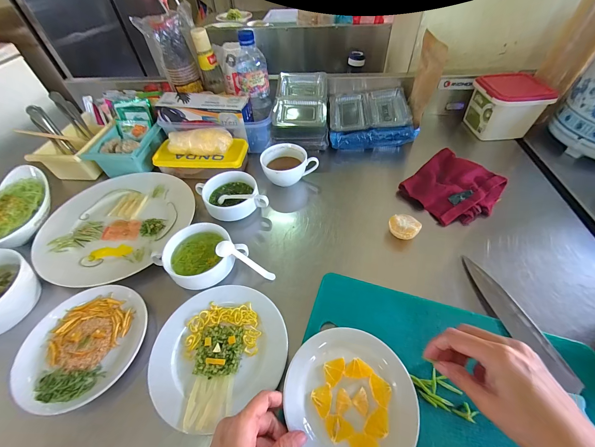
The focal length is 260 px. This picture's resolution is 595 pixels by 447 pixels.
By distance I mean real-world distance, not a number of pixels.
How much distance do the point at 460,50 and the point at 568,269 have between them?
53.4 cm

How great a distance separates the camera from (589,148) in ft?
1.72

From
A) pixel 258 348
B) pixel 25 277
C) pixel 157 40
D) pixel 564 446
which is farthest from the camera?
pixel 157 40

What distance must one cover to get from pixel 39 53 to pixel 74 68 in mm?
180

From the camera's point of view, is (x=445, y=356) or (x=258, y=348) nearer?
(x=445, y=356)

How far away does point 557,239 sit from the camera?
436 mm

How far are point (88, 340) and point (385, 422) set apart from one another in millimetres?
394

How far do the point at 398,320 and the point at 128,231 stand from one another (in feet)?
1.58

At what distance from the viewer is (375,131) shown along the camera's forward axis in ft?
1.95

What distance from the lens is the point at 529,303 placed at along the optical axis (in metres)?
0.37

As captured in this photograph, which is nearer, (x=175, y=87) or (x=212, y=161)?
(x=212, y=161)

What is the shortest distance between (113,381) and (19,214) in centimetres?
38.4

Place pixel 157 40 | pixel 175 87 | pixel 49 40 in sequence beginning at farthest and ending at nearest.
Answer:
pixel 49 40 → pixel 175 87 → pixel 157 40

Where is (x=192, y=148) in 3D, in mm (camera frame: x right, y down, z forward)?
(-224, -160, 552)

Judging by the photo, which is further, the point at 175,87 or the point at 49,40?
the point at 49,40

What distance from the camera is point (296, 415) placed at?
0.28m

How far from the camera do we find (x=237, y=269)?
1.466ft

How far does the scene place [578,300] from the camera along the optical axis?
371 millimetres

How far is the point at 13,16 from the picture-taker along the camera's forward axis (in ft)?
5.29

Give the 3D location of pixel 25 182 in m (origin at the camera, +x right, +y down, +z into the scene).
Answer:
(-0.535, -0.081, 0.510)

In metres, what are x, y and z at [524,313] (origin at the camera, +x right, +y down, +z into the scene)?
(0.309, 0.123, 0.353)

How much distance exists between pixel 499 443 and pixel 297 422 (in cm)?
21.0

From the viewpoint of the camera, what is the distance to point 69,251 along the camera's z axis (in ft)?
1.52
